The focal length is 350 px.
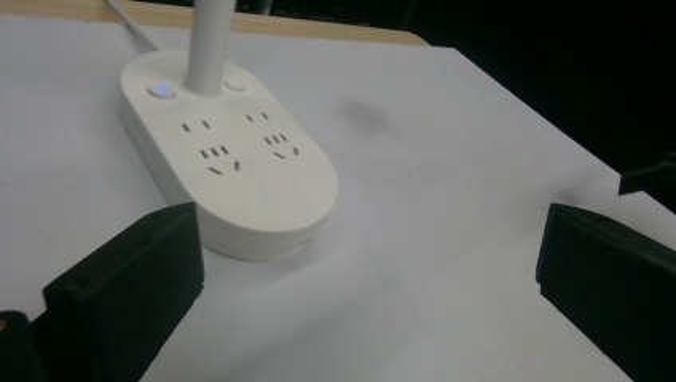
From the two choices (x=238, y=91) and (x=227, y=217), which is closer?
(x=227, y=217)

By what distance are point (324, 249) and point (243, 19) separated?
1.216ft

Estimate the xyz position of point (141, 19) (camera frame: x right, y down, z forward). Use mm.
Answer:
(-211, -184, 367)

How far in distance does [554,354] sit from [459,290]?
7.7 cm

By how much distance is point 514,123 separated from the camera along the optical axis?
50.5cm

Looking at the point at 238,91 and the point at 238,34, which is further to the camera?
the point at 238,34

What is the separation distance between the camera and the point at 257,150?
21.8cm

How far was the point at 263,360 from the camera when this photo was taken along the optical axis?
169 millimetres

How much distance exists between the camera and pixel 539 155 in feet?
1.518

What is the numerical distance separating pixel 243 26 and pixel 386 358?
1.402 feet

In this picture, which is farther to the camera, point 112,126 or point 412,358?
point 112,126

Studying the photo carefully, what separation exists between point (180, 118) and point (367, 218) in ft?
0.474

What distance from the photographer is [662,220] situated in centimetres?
46.6

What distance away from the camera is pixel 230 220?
0.579ft

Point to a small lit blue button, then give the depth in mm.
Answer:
(161,89), 220 mm

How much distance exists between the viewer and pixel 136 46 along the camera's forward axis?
295 mm

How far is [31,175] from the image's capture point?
0.609 feet

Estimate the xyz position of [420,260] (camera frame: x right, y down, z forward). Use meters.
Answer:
(0.060, 0.050, 0.253)

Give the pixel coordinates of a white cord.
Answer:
(131, 23)
